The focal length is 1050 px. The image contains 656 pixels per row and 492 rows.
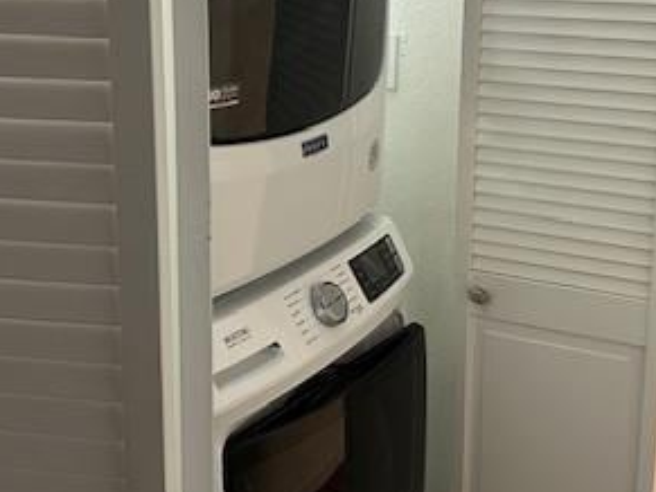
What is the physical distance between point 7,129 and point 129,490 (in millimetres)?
276

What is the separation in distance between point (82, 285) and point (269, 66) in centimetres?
61

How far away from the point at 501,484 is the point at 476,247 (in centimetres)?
44

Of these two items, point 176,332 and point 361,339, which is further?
point 361,339

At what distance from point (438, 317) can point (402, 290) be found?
1.09 ft

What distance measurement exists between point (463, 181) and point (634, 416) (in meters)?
0.48

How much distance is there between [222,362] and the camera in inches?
51.2

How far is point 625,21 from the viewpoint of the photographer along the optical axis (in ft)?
5.30

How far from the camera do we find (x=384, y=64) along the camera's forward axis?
1706 mm

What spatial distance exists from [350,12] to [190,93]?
77 cm

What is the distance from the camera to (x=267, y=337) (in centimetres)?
138

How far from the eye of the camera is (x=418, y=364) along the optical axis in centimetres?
177

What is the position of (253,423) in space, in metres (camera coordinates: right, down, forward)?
(-0.10, 0.22, 1.38)

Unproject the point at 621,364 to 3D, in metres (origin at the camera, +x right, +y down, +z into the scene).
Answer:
(0.49, 0.19, 1.79)

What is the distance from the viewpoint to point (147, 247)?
0.73 metres

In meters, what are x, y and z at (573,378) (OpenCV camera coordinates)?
(0.42, 0.22, 1.83)

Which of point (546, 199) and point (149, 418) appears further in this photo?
point (546, 199)

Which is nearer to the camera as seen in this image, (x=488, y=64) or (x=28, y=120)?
(x=28, y=120)

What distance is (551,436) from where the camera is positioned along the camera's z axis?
1.88 m

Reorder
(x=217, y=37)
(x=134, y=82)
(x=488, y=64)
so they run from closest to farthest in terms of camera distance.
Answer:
(x=134, y=82) < (x=217, y=37) < (x=488, y=64)

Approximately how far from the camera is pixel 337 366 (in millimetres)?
1557

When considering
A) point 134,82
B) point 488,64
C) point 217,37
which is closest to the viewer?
point 134,82

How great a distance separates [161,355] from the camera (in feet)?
2.46
